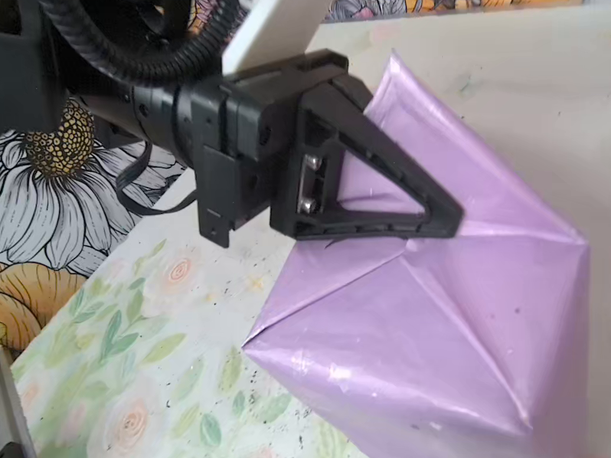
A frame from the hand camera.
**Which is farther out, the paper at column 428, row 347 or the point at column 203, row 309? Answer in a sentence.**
Comparing the paper at column 428, row 347 with the point at column 203, row 309, the object at greater depth is the point at column 203, row 309.

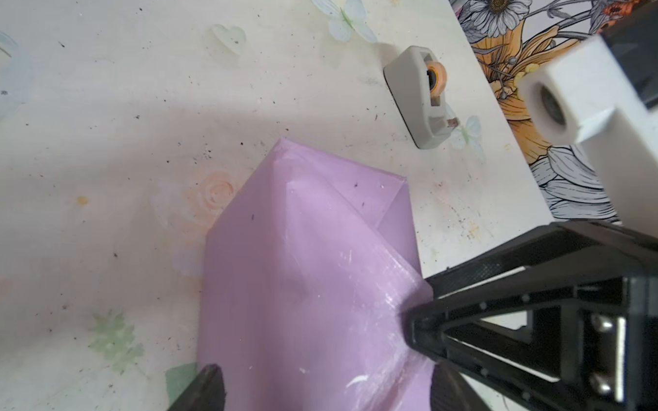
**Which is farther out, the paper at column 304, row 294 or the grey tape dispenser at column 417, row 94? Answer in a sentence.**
Comparing the paper at column 304, row 294 with the grey tape dispenser at column 417, row 94, the object at greater depth is the grey tape dispenser.

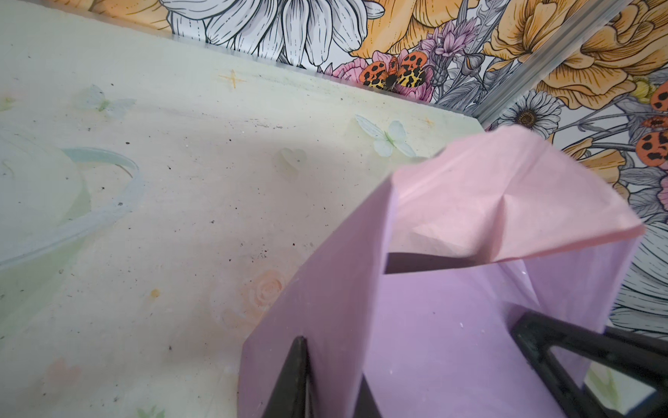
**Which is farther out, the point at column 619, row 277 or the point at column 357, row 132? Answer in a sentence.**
Comparing the point at column 619, row 277 with the point at column 357, row 132, the object at greater depth is the point at column 357, row 132.

